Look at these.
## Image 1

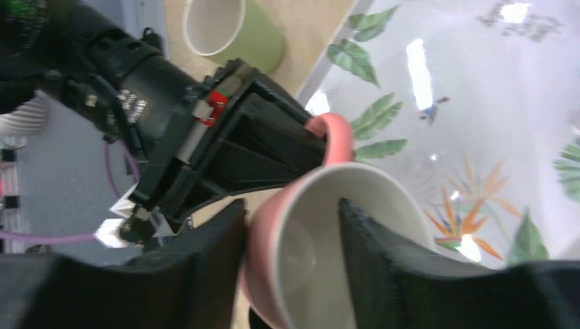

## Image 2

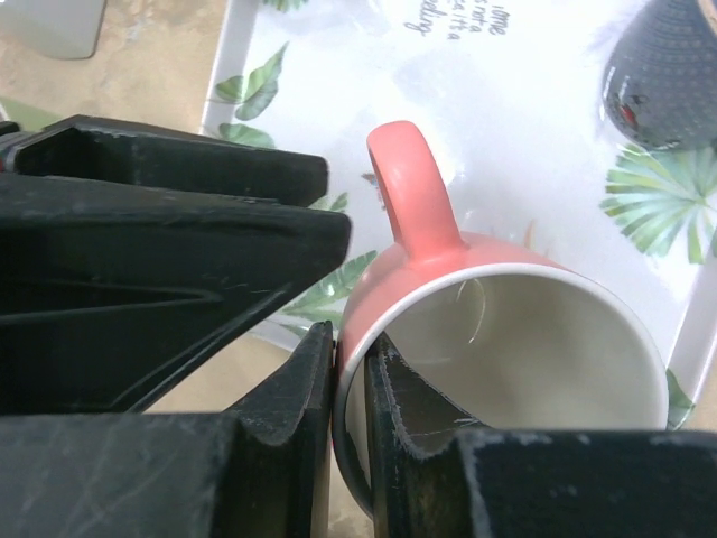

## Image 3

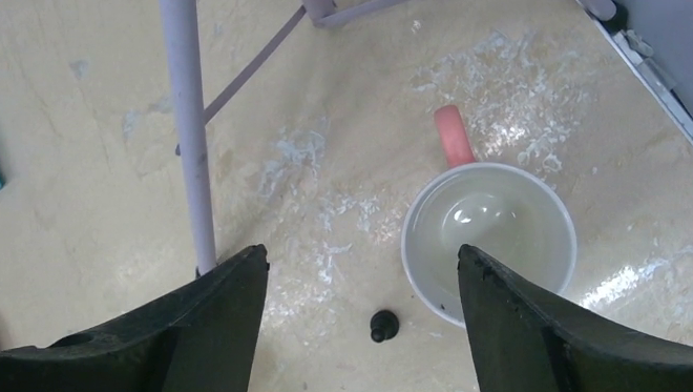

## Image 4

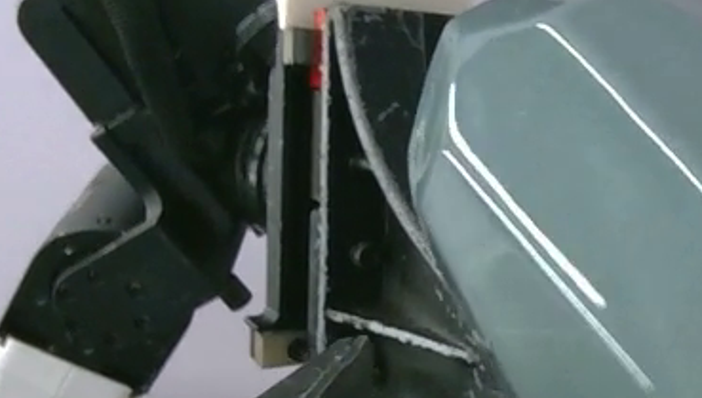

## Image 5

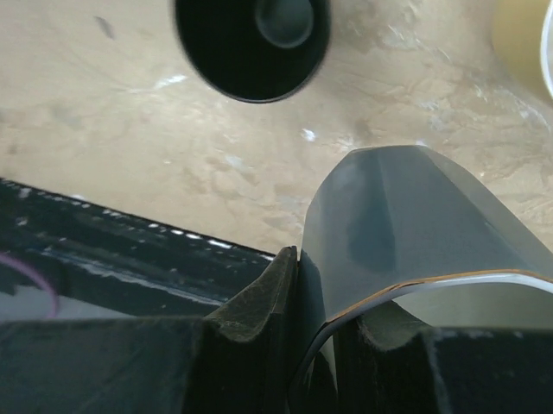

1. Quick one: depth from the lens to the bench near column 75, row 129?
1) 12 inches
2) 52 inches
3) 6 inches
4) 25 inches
1) 12 inches
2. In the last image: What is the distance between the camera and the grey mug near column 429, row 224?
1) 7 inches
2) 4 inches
2) 4 inches
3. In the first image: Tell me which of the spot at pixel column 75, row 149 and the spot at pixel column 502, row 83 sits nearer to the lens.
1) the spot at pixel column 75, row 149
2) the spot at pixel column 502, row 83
2) the spot at pixel column 502, row 83
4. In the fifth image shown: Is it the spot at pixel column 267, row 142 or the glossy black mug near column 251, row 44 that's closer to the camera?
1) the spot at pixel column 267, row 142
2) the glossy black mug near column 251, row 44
2) the glossy black mug near column 251, row 44
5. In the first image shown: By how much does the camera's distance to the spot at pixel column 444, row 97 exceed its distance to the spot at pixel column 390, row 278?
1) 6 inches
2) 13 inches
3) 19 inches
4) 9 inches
4) 9 inches
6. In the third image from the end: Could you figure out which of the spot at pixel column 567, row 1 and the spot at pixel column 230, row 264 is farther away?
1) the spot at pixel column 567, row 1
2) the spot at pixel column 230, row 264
1) the spot at pixel column 567, row 1
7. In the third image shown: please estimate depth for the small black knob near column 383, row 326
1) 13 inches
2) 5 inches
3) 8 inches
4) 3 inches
1) 13 inches
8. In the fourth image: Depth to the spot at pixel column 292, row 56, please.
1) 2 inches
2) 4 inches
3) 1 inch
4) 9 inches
4) 9 inches
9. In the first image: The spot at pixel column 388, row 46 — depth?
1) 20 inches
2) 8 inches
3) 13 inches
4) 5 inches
3) 13 inches
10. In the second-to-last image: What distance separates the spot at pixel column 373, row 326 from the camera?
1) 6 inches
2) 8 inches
2) 8 inches
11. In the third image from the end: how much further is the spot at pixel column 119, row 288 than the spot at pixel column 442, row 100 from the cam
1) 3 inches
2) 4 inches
1) 3 inches
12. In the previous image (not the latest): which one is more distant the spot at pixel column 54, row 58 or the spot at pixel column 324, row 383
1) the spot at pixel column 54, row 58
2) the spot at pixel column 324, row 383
1) the spot at pixel column 54, row 58
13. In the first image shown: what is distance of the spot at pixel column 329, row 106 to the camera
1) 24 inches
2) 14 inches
2) 14 inches
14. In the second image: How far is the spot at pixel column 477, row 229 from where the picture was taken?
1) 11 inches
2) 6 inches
1) 11 inches
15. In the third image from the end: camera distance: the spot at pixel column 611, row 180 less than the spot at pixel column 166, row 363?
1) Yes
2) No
2) No
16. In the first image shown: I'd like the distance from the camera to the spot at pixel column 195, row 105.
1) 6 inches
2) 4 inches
1) 6 inches
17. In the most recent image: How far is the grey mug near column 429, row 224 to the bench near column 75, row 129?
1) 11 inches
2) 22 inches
1) 11 inches
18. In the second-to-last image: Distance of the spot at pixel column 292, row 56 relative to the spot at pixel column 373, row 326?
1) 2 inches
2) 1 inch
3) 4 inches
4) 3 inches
4) 3 inches
